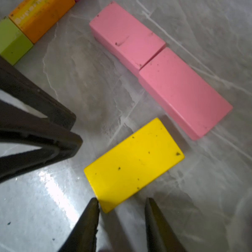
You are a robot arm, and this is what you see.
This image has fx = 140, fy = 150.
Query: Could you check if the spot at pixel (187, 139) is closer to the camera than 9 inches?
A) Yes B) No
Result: A
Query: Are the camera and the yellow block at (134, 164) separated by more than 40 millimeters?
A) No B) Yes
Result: B
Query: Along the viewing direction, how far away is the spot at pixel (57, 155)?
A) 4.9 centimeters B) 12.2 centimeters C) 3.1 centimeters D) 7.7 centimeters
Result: D
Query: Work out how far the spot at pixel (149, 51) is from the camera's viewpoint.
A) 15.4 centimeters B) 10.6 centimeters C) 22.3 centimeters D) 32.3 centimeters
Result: B
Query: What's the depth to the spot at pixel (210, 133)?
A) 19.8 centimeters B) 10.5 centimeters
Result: B
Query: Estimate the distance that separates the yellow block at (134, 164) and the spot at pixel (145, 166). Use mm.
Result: 7 millimeters.
